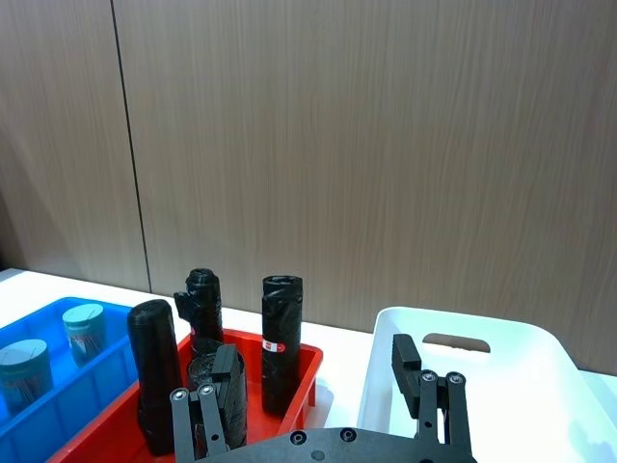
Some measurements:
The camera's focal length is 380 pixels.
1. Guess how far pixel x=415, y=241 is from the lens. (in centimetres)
55.7
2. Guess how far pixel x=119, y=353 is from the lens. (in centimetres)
46.8
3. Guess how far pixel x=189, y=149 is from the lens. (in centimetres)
62.5
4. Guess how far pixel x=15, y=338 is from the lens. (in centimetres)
50.2
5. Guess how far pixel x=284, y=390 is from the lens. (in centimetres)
43.3
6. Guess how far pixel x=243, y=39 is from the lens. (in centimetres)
54.5
